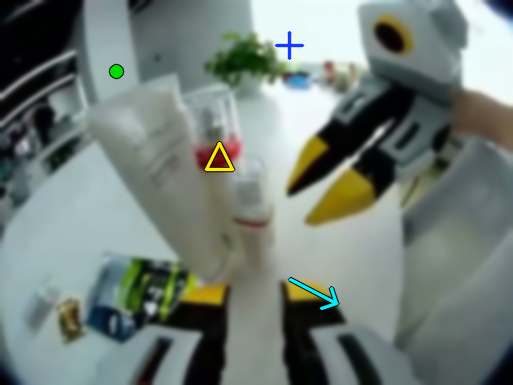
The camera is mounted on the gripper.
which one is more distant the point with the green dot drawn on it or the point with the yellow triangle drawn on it the point with the green dot drawn on it
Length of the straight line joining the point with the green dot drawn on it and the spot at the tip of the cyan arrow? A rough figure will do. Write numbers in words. three hundred fifteen centimetres
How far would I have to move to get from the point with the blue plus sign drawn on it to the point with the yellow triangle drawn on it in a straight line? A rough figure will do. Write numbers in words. two hundred thirty-seven centimetres
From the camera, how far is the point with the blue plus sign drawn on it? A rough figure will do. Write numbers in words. one hundred seventy-five centimetres
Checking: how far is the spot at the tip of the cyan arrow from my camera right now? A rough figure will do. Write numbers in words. sixteen centimetres
